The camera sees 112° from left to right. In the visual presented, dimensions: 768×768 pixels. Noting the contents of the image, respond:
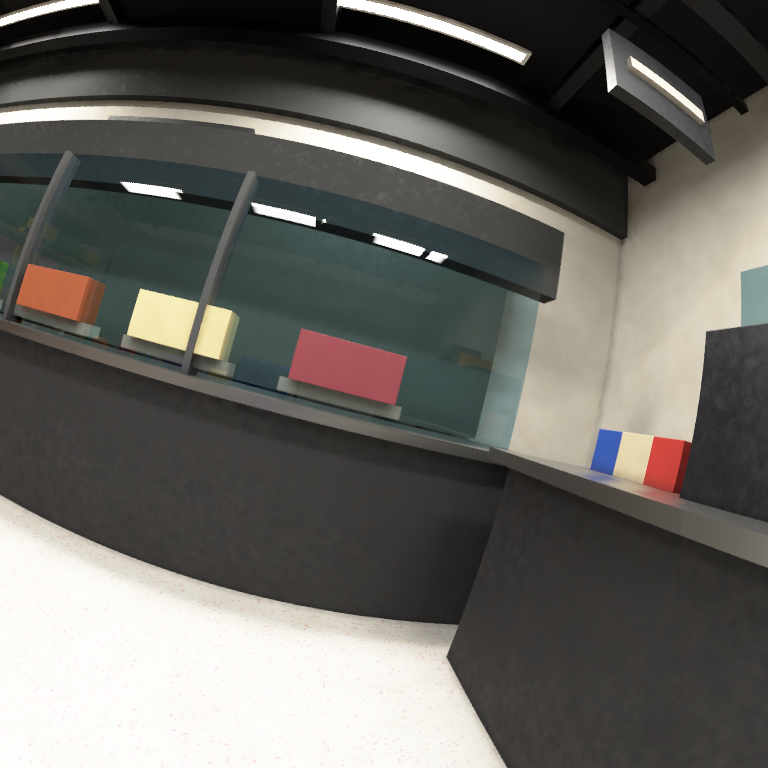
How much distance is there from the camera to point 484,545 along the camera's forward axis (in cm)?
180.2

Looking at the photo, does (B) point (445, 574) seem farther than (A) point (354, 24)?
No

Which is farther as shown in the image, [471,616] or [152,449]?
[152,449]

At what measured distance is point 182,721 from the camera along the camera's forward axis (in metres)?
0.73

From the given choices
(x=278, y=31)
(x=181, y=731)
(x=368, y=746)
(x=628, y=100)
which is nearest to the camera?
(x=181, y=731)

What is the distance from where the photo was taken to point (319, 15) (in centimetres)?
226.9

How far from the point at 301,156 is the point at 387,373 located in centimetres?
145.7

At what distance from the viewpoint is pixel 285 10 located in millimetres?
2217

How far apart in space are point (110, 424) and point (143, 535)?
54.7cm

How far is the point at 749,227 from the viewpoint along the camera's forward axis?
175.0 cm

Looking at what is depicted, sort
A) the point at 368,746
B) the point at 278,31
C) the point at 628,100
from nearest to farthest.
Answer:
the point at 368,746
the point at 628,100
the point at 278,31

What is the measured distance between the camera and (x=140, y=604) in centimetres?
120.4

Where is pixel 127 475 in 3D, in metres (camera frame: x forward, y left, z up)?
(1.526, 1.191, -0.425)

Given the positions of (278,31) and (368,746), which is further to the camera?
(278,31)

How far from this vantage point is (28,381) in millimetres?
1428

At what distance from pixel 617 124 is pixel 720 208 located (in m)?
1.31

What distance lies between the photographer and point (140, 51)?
2.42 metres

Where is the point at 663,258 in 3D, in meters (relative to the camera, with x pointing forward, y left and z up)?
(2.676, -2.407, 1.081)

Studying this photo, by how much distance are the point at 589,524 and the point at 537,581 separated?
287 millimetres

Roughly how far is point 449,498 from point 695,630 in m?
1.31

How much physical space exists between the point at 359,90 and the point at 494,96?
1.17 m

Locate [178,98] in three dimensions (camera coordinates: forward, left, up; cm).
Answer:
(254.0, 184.6, 256.4)

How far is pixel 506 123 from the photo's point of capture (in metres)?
3.01
